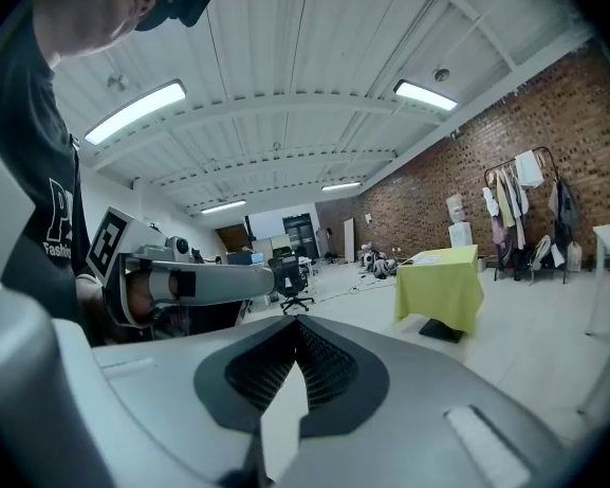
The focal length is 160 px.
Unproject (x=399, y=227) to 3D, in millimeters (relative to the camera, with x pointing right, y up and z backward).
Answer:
(2555, 444, -3990)

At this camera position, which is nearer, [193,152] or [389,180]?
[193,152]

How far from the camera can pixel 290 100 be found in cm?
148.1

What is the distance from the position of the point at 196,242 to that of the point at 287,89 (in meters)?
4.538

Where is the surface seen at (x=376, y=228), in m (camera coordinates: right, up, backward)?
(2.342, 0.506, -4.956)

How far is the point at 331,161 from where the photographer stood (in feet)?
10.414

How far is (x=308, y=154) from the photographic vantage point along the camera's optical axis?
2.997m

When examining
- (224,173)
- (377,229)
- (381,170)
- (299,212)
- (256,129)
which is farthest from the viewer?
(299,212)

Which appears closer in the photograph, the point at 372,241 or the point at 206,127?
the point at 206,127

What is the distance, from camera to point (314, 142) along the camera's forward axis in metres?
2.629

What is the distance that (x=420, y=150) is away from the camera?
2.709m

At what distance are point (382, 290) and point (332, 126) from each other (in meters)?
2.976

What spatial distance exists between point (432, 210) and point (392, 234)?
4.926 feet

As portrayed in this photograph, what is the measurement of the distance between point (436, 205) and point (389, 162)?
5.951 feet

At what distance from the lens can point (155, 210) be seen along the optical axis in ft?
7.777

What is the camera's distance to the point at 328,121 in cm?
211.8

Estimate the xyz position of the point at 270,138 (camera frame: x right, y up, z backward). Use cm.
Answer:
(-55.5, 170.6, -224.9)

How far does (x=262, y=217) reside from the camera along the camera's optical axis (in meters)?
7.168

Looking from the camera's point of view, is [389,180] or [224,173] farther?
[389,180]

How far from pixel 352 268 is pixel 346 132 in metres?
3.858

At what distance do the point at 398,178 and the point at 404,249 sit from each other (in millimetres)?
1866

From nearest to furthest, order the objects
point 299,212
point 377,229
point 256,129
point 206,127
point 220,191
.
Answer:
1. point 206,127
2. point 256,129
3. point 220,191
4. point 377,229
5. point 299,212

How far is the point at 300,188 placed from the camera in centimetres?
470.0
